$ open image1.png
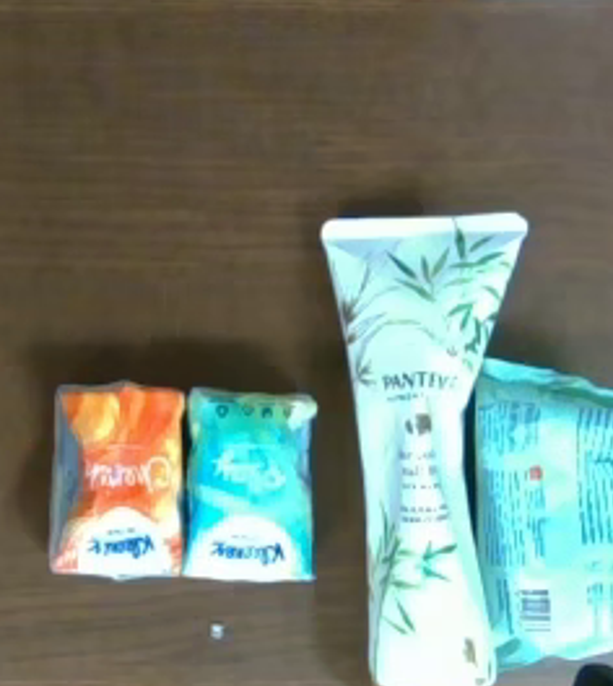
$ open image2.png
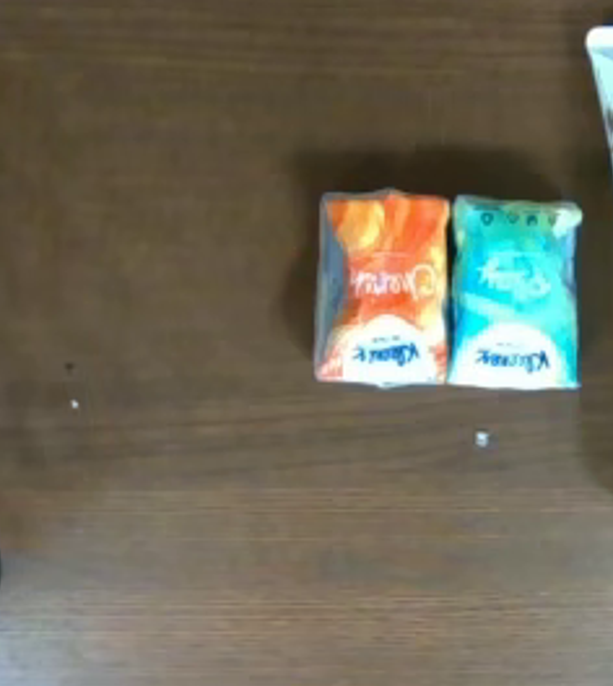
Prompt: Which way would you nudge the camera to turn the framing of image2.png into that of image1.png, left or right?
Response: right

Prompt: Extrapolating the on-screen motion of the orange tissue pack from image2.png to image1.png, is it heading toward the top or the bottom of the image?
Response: the bottom

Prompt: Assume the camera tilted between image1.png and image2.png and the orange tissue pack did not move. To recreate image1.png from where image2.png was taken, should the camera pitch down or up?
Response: up

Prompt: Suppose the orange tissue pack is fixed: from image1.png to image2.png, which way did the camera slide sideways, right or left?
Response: left

